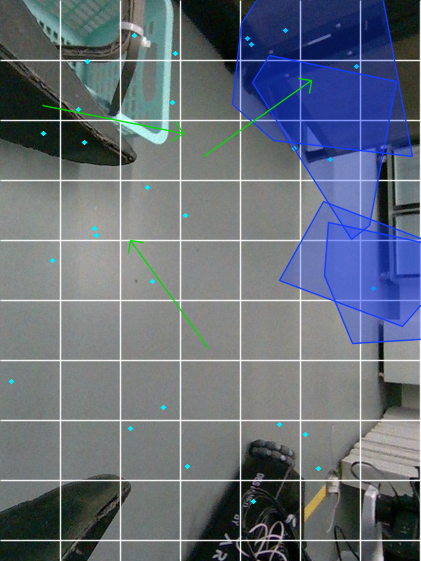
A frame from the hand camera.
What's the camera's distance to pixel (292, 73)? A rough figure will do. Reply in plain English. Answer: The depth is 124 centimeters.
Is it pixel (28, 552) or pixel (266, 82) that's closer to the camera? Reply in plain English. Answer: That would be pixel (28, 552).
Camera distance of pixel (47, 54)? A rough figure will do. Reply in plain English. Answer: Roughly 7 centimeters.
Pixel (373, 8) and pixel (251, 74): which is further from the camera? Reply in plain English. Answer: Pixel (251, 74), I'd say.
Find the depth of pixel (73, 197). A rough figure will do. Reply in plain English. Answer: Close to 72 centimeters.
